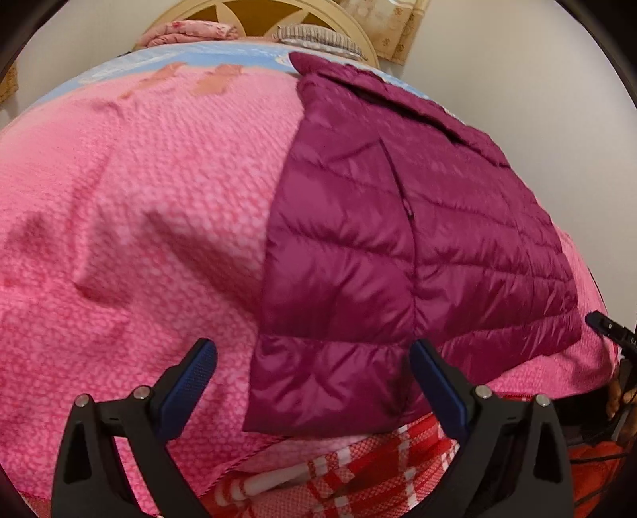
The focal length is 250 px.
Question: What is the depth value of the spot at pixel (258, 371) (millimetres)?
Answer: Around 92 millimetres.

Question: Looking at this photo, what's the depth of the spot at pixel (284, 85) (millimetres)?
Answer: Looks like 228 millimetres.

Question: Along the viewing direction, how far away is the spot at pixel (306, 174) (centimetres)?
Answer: The spot at pixel (306, 174) sits about 11.5 centimetres away.

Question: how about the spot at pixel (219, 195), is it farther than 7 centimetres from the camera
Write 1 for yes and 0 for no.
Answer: 1

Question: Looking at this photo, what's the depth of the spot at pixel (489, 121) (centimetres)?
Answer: The spot at pixel (489, 121) sits about 105.3 centimetres away.

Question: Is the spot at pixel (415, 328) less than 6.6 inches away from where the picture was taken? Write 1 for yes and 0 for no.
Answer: 1

